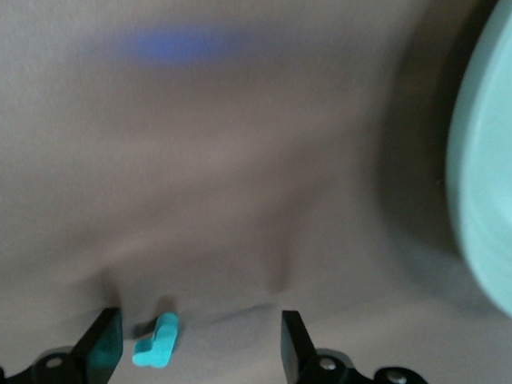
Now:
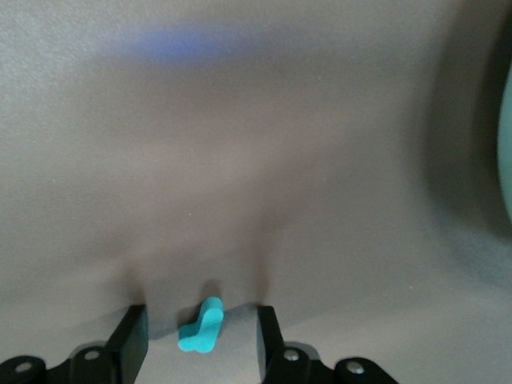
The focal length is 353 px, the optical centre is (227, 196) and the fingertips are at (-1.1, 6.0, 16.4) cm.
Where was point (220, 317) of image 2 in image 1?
[174, 333]
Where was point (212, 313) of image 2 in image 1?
[167, 329]
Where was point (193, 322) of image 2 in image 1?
[147, 337]
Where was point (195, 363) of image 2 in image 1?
[151, 377]
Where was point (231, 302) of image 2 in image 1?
[187, 318]
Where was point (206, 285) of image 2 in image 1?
[161, 301]
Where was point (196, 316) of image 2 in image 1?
[151, 331]
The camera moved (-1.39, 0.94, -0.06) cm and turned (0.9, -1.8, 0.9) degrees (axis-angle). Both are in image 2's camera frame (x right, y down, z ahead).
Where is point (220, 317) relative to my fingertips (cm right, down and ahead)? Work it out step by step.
Match in image 1: (174, 333)
Lens distortion: small
With the camera's turn undone = (174, 333) rotated by (-0.9, 1.8, -0.9) degrees = (187, 340)
Disparity in x = 187 - 220 = -33 px
Pixels from centre = 187 - 227 = -40 px
Depth = (focal length × move right - pixels from centre × move ahead) / disparity = (353 × (-1.39) - (-40) × (-0.06)) / (-33) = (-490.67 - 2.4) / (-33) = -493.07 / (-33) = 14.9 cm
Right of the camera = (x - centre x) × depth / focal length = (220 - 227) × 14.9 / 353 = -0.3 cm
Down from the camera = (y - centre y) × depth / focal length = (317 - 196) × 14.9 / 353 = 5.1 cm
Offset = (right, down, depth) - fingertips = (-0.3, 5.1, 14.9) - (-1.1, 6.0, 16.4) = (0.8, -0.9, -1.5) cm
Between the fingers? maybe
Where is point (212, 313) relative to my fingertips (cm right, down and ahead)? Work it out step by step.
Match in image 1: (167, 329)
Lens distortion: small
With the camera's turn undone = (167, 329) rotated by (-0.9, 1.8, -0.9) degrees = (180, 336)
Disparity in x = 180 - 212 = -32 px
Pixels from centre = 180 - 227 = -47 px
Depth = (focal length × move right - pixels from centre × move ahead) / disparity = (353 × (-1.39) - (-47) × (-0.06)) / (-32) = (-490.67 - 2.82) / (-32) = -493.49 / (-32) = 15.4 cm
Right of the camera = (x - centre x) × depth / focal length = (212 - 227) × 15.4 / 353 = -0.7 cm
Down from the camera = (y - centre y) × depth / focal length = (313 - 196) × 15.4 / 353 = 5.1 cm
Offset = (right, down, depth) - fingertips = (-0.7, 5.1, 15.4) - (-1.1, 6.0, 16.4) = (0.4, -0.9, -1.0) cm
Between the fingers? yes
